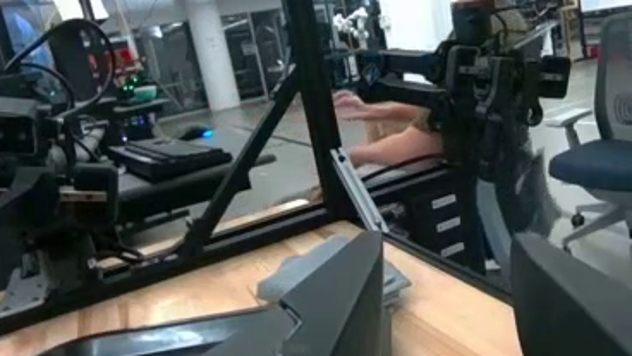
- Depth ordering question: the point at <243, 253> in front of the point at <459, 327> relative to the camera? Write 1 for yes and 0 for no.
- 0
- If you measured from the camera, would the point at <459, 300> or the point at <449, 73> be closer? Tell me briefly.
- Going with the point at <459, 300>.
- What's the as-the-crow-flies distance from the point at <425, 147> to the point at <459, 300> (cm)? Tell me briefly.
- Approximately 46.1 centimetres.
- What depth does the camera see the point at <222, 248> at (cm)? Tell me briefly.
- Approximately 76.0 centimetres.
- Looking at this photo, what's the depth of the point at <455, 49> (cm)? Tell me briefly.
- About 77.0 centimetres.
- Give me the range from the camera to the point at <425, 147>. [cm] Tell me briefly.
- Close to 93.2 centimetres.
